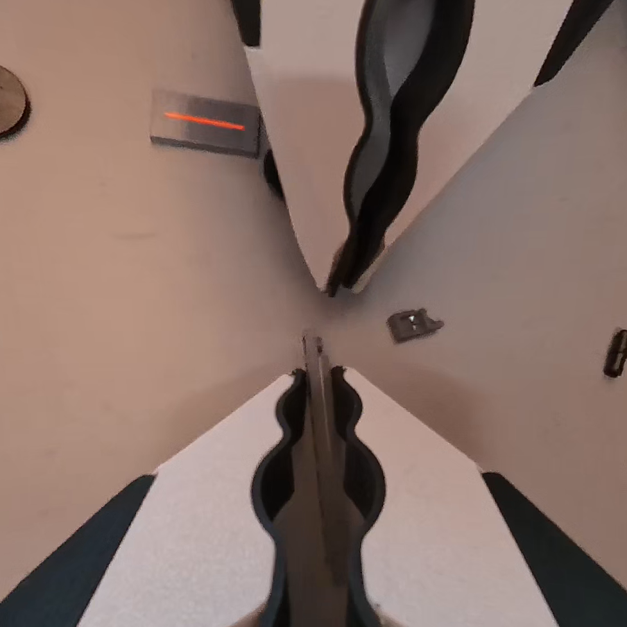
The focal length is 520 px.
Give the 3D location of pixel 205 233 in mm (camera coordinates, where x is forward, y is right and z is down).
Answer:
(166, -32, -21)

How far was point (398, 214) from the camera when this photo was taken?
5.21 inches

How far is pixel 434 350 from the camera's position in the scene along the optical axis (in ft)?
0.545

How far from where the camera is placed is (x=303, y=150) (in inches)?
4.76

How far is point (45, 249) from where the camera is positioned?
0.155 meters

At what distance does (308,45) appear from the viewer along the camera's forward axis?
0.109m

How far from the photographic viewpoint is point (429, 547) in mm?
73

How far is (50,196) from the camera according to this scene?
16.1 centimetres

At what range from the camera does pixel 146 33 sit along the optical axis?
187 millimetres

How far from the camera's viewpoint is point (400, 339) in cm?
16.2
